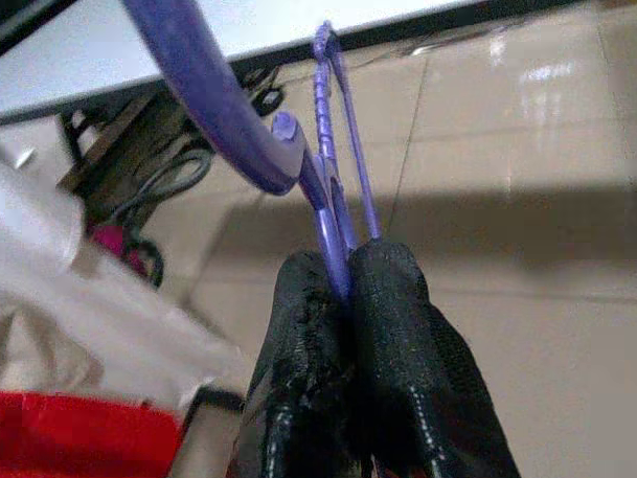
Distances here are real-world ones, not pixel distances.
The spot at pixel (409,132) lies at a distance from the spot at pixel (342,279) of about 111cm.
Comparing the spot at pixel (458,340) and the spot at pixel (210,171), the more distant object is the spot at pixel (210,171).
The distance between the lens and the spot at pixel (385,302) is 7cm.
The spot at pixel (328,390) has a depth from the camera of 6cm.
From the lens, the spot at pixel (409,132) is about 113cm away.
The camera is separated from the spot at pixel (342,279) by 8cm.
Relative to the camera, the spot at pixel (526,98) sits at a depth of 103cm.
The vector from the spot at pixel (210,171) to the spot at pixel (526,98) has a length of 92cm.
